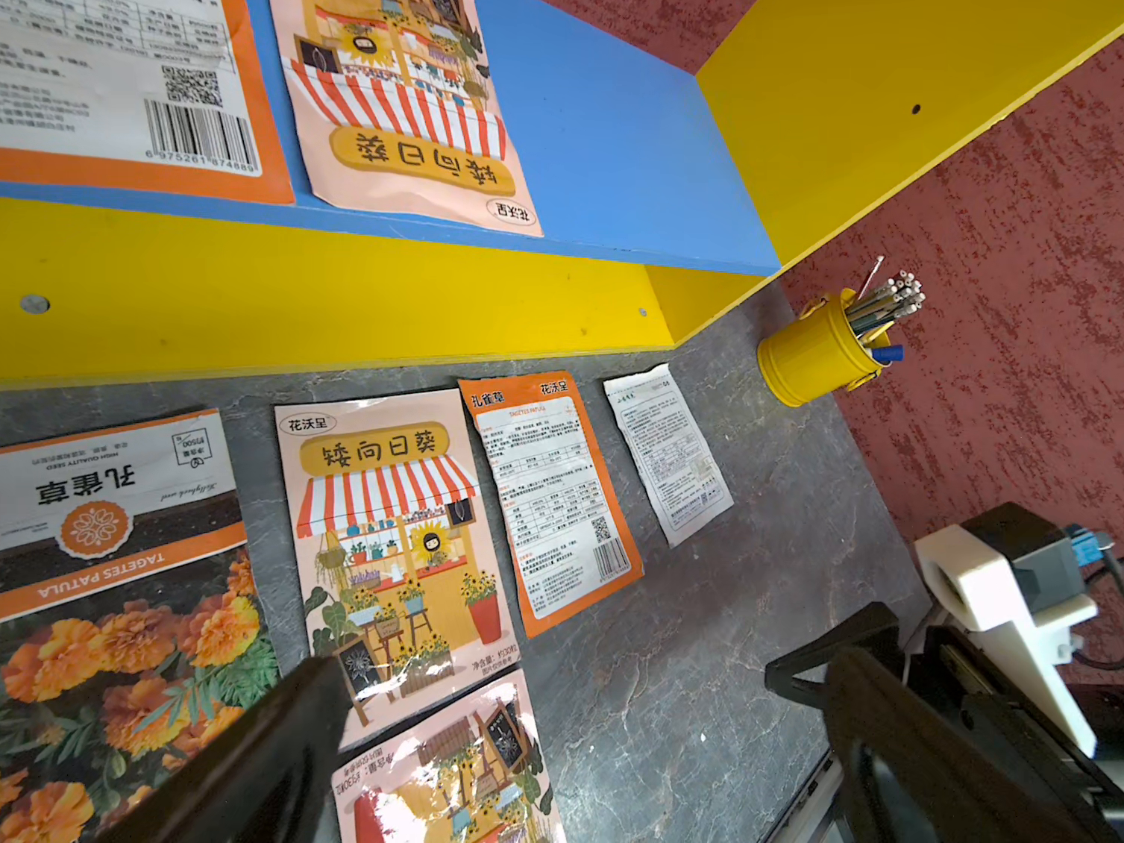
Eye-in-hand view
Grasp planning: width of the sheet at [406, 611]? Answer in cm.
11.1 cm
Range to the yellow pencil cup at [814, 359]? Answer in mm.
573 mm
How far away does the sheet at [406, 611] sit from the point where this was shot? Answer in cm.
29.1 cm
